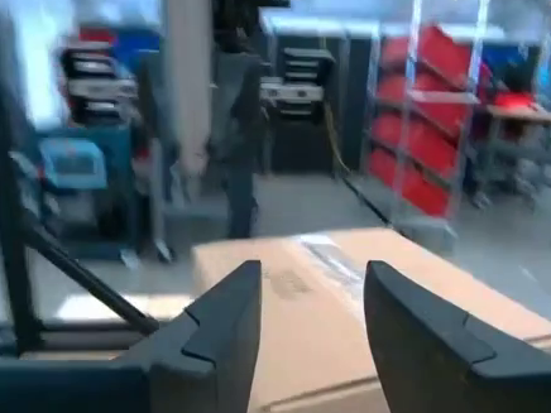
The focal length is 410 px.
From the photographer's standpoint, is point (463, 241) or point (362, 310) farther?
point (463, 241)

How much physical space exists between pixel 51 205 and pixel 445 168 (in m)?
2.74

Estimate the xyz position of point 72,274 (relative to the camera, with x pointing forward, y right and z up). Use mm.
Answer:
(650, -326, -109)

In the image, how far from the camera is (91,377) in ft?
0.11

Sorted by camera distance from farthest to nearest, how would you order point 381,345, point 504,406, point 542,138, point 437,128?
point 542,138
point 437,128
point 381,345
point 504,406

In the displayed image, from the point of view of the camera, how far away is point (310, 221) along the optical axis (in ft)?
11.41

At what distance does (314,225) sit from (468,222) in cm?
143.2

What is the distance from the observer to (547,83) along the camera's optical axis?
4030 millimetres

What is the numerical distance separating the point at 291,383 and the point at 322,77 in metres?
0.21

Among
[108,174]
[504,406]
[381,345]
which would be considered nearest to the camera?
[504,406]

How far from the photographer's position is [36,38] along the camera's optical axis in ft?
13.21

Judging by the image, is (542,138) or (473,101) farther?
(542,138)

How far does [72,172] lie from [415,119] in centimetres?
233.5

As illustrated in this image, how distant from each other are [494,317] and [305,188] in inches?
162.22

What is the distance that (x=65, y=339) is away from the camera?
0.70 meters

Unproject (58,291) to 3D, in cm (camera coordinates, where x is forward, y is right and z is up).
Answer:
(227.9, -122.2, -47.7)

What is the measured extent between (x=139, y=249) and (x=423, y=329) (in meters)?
2.80

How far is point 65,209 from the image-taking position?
8.482 feet

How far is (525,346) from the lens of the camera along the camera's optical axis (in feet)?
0.21

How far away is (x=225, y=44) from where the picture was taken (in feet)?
0.97

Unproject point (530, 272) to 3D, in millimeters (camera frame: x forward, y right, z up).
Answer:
(2763, 1725, -445)

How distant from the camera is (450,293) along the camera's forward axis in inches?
14.73
